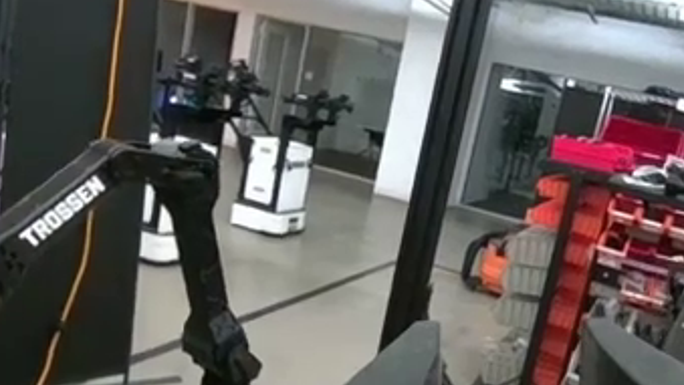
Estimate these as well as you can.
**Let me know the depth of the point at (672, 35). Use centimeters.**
448.5

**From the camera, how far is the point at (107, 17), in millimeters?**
2222

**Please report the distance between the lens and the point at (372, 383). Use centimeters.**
7.7

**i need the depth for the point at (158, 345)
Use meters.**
3.125

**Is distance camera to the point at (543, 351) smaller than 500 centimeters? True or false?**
True

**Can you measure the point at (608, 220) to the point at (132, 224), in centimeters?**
178.8

